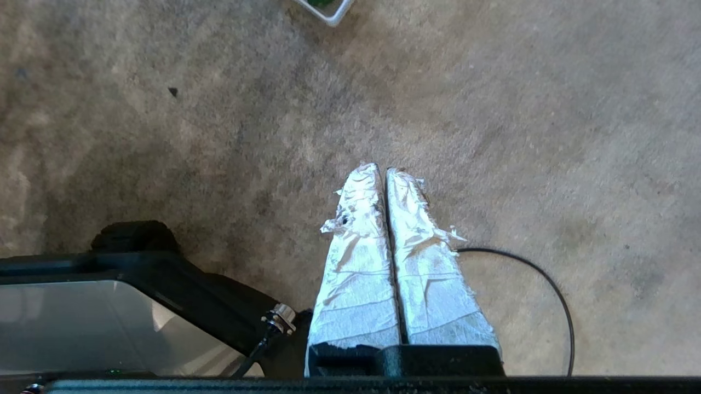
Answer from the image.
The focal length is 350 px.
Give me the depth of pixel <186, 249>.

21.0 inches

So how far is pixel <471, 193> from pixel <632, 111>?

11.0 inches

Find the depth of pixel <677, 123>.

21.7 inches

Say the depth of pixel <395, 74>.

19.8 inches

